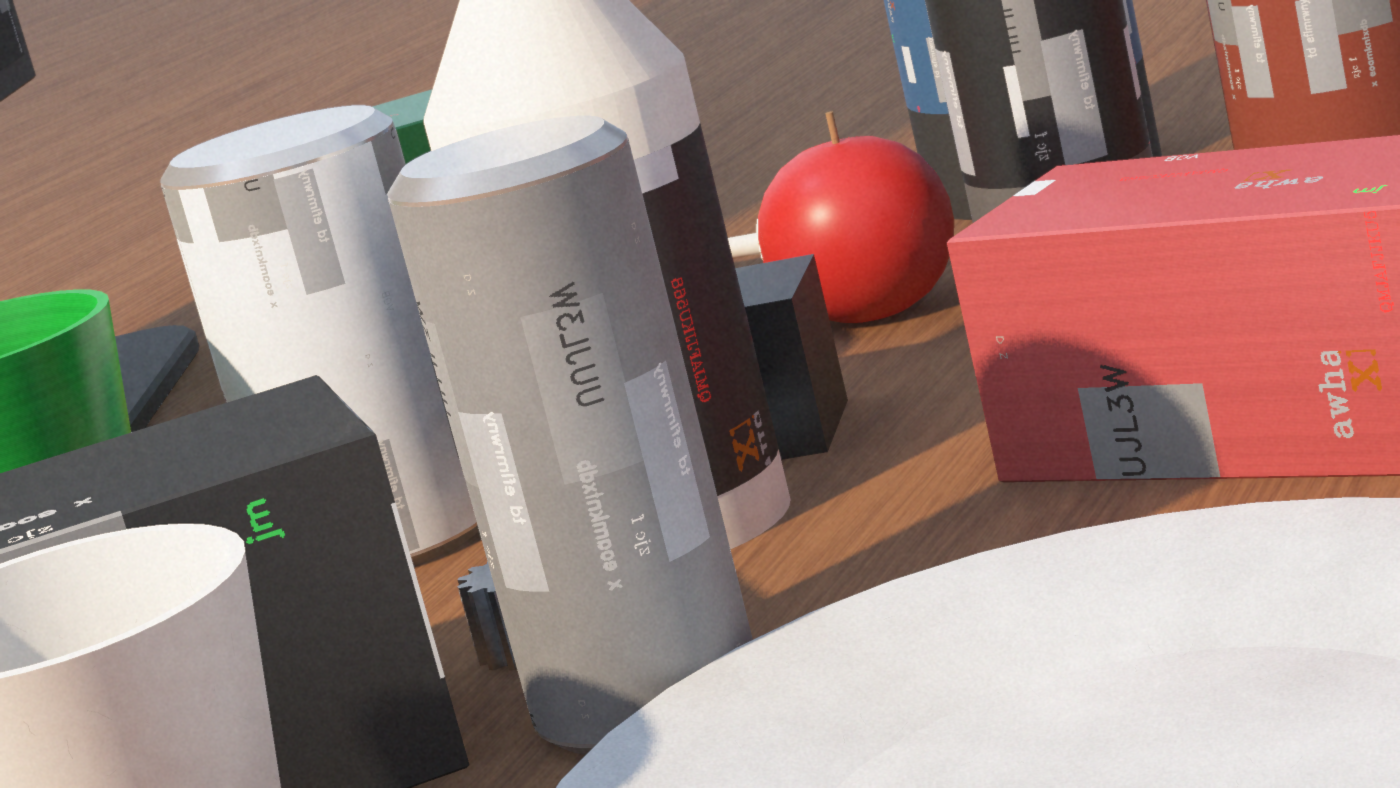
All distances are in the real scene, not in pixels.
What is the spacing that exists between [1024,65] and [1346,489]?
0.227 m

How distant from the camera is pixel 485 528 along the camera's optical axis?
59.9 centimetres

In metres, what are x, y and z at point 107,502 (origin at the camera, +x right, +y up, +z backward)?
(-0.127, -0.023, -0.590)

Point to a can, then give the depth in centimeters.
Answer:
[571,417], 57.7 centimeters

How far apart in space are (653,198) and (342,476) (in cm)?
13.5

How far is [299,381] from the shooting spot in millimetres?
653

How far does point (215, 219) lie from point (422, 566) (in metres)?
0.112

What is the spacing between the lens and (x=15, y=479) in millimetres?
628

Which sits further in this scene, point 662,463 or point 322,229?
point 322,229

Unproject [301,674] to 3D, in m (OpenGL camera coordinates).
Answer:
(-0.087, -0.061, -0.600)

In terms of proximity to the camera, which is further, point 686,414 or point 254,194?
point 254,194

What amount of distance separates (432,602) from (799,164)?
0.222m

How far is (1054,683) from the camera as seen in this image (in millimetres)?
576

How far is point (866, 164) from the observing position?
2.851ft

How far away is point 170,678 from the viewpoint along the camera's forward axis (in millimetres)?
498

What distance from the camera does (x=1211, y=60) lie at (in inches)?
45.71

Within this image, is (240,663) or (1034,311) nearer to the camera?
(240,663)

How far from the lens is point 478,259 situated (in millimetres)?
569
